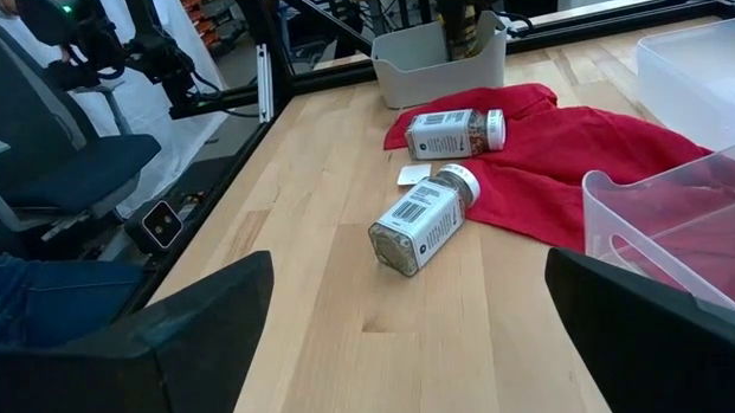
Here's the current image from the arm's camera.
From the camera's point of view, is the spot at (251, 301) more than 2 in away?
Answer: yes
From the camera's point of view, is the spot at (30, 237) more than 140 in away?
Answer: no
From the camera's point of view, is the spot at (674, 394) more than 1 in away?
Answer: yes
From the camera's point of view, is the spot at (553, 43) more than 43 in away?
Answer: no
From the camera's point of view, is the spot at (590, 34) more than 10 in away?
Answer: yes
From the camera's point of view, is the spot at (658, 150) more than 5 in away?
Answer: yes
